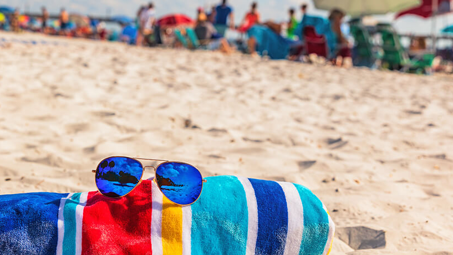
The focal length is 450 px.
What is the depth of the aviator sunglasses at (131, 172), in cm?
113.2
